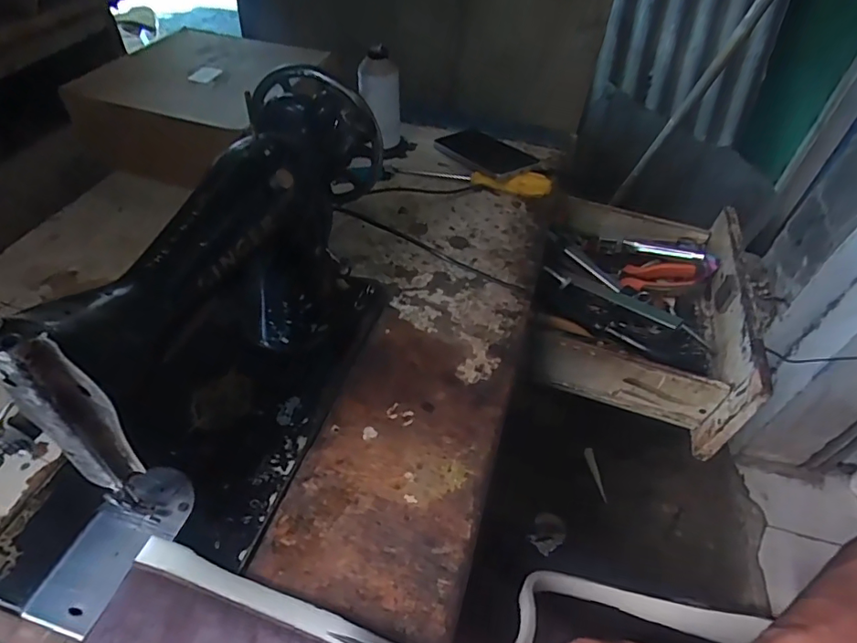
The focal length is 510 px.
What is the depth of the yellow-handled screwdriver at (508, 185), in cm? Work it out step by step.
Edges: (392, 172), (548, 176)
Real span across the line of sight ≈ 21.3 cm
Apparent span = √((548 − 392)² + (176 − 172)²) = 156 px
Depth = focal length × real span / apparent span = 510 × 21.3 / 156 = 69.6 cm
